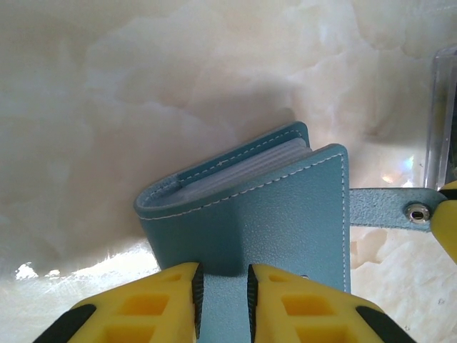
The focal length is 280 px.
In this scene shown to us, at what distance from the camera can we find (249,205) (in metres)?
0.091

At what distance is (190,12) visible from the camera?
9.0cm

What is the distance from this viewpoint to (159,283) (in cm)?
7.4

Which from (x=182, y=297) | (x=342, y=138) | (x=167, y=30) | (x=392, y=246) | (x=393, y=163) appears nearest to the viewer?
(x=182, y=297)

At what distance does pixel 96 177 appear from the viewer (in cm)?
9.1

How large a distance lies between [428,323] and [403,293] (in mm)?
82

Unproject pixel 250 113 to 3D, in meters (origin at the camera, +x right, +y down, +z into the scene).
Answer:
(0.011, -0.024, 0.111)

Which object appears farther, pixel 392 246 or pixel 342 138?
pixel 392 246

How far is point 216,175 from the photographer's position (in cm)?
10.5

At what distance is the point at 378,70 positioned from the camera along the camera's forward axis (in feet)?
0.454

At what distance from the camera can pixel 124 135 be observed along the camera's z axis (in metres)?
0.091

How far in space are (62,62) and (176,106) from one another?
0.116 ft

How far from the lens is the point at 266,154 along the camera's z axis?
0.111 m

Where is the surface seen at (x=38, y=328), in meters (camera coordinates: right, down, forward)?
(-0.064, 0.053, 0.095)

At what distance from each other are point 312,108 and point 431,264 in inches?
7.84

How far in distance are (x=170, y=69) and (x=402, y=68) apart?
0.126m

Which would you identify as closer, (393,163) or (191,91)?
(191,91)

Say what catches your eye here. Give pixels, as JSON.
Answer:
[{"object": "clear tray", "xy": [439, 121]}]
